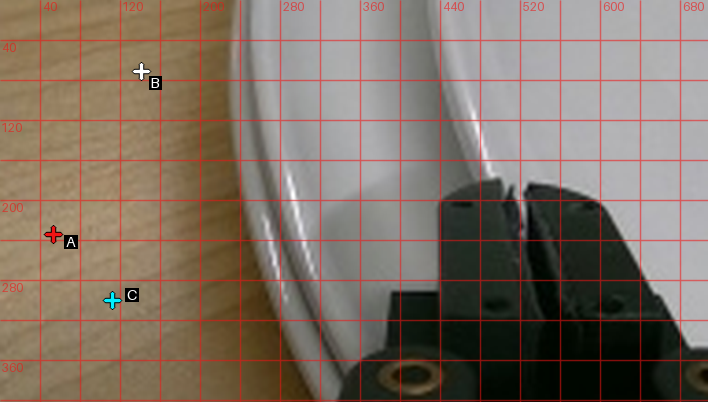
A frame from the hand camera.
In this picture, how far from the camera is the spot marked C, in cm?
11.3 centimeters
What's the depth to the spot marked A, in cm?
11.4 centimeters
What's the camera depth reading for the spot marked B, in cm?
13.0 centimeters
